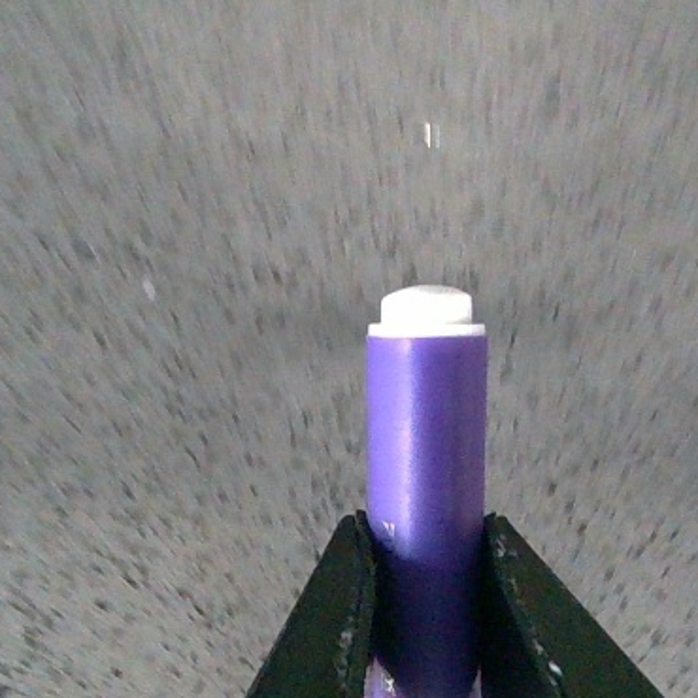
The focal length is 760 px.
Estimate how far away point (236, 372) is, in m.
0.165
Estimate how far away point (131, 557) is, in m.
0.159
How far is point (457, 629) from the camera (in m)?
0.088
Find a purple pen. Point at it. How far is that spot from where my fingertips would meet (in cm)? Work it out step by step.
Where the fingertips would meet: at (414, 547), depth ≈ 10.2 cm
Purple pen: at (427, 353), depth ≈ 8.8 cm
Forward = object depth − fingertip depth = 8.8 − 10.2 = -1.4 cm
Right of the fingertips ≈ 0.0 cm
Down from the fingertips ≈ -2.5 cm
Distance = √(forward² + right² + down²) = √((-1.4)² + 0.0² + (-2.5)²) = 2.9 cm
